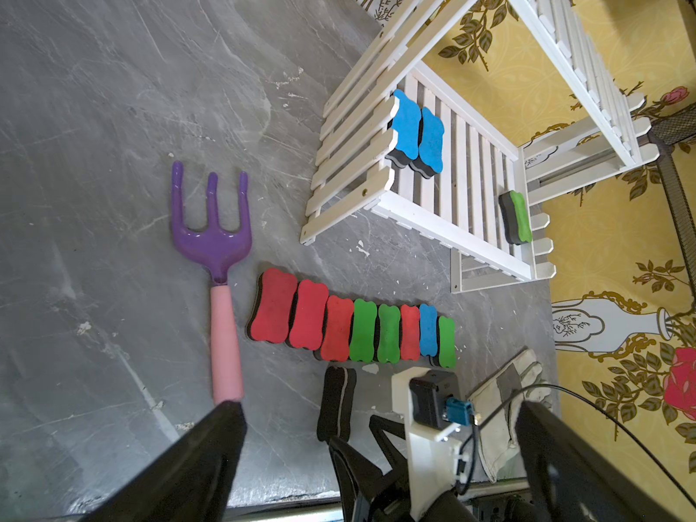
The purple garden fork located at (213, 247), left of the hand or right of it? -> Pretty sure it's left.
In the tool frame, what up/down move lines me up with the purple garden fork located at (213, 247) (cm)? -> It's 4.0 centimeters down in the gripper's frame.
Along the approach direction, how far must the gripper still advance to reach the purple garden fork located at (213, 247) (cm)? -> Around 20.3 centimeters to go.
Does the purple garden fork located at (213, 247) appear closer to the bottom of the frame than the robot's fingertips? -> No.
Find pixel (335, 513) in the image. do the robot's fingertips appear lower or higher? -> In the image, the robot's fingertips appear higher than pixel (335, 513).
